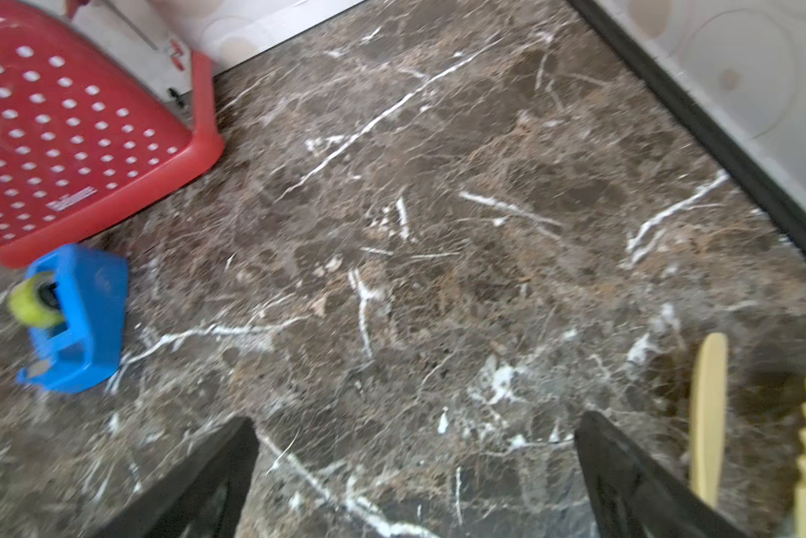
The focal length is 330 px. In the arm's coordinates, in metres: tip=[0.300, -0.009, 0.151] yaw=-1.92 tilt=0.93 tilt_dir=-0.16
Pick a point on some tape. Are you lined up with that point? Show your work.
Tape: at (74, 319)
Where the gripper would land if lowered vertically: (468, 421)
Error right in the image ≈ -0.333 m
Error up in the image ≈ 0.069 m
Image right, in the arm's axes = (cos(yaw), sin(yaw)) = (cos(-1.92), sin(-1.92)) = (-0.342, -0.940)
Image up, in the arm's axes = (-sin(yaw), cos(yaw)) = (0.940, -0.342)
Move = error right × image right + error up × image up = -0.333 × (-0.342, -0.940) + 0.069 × (0.940, -0.342) = (0.179, 0.289) m
Goal = tip + move = (0.300, -0.009) + (0.179, 0.289) = (0.479, 0.280) m
Distance to move = √(0.179² + 0.289²) = 0.340 m
Lined up (within 0.02 m)? 0.340 ≥ 0.02, so no
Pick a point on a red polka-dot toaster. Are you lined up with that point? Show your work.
Red polka-dot toaster: at (49, 145)
Where the gripper would land if lowered vertically: (468, 421)
Error right in the image ≈ -0.329 m
Error up in the image ≈ 0.191 m
Image right, in the arm's axes = (cos(yaw), sin(yaw)) = (cos(-1.92), sin(-1.92)) = (-0.342, -0.940)
Image up, in the arm's axes = (-sin(yaw), cos(yaw)) = (0.940, -0.342)
Move = error right × image right + error up × image up = -0.329 × (-0.342, -0.940) + 0.191 × (0.940, -0.342) = (0.292, 0.244) m
Goal = tip + move = (0.300, -0.009) + (0.292, 0.244) = (0.592, 0.235) m
Distance to move = √(0.292² + 0.244²) = 0.381 m
Lined up (within 0.02 m)? 0.381 ≥ 0.02, so no
